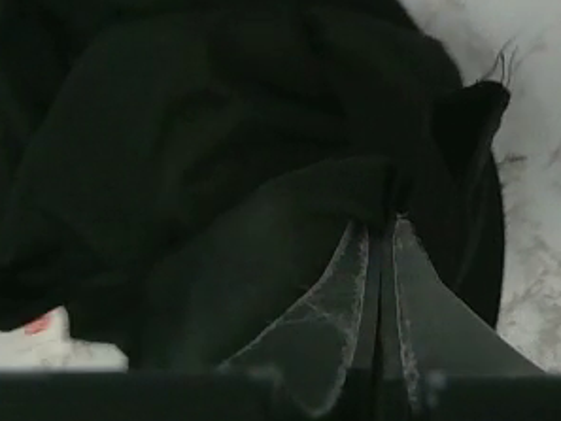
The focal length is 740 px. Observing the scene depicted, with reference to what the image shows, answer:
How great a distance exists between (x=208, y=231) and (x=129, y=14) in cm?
12.3

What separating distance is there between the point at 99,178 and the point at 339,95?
139 mm

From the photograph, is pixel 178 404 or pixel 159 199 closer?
pixel 178 404

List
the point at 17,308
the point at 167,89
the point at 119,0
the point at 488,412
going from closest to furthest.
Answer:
the point at 488,412 → the point at 167,89 → the point at 119,0 → the point at 17,308

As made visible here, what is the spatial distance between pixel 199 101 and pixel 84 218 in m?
0.094

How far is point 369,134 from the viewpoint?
33.1 centimetres

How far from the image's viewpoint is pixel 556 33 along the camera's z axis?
12.48 inches

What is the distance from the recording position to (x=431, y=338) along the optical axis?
8.7 centimetres

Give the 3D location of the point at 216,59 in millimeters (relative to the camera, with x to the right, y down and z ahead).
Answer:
(-30, -72, 353)

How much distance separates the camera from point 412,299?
0.100 metres

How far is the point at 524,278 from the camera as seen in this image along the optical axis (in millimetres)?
331

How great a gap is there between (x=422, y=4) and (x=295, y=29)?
6.3 cm

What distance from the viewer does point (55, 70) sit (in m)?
0.422

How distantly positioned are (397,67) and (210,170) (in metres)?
0.107

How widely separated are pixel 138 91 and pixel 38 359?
17.9 cm

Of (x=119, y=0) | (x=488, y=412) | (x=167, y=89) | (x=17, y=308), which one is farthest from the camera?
(x=17, y=308)

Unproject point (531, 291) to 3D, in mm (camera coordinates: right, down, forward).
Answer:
(115, 37, 330)

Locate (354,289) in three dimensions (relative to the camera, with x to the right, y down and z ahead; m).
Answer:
(0.011, 0.011, 0.106)

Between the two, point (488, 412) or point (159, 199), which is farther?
point (159, 199)

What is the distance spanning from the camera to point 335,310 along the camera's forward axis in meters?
0.098

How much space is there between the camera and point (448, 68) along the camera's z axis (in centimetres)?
33.2

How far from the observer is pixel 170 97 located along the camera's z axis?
37.0cm
